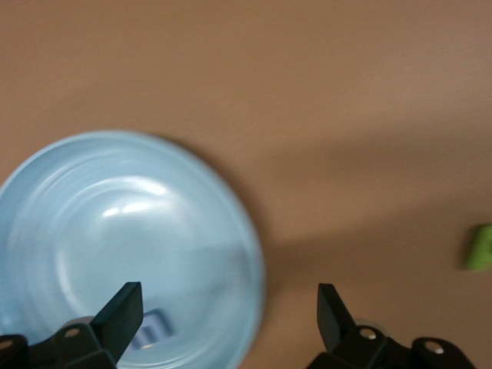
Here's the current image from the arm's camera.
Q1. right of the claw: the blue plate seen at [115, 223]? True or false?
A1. false

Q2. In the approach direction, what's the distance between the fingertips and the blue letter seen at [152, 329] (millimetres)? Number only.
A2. 47

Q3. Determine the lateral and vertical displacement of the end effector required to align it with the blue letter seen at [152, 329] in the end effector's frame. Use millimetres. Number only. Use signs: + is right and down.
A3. (-59, 45)

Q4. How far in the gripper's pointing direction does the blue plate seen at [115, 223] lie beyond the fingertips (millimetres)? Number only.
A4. 57

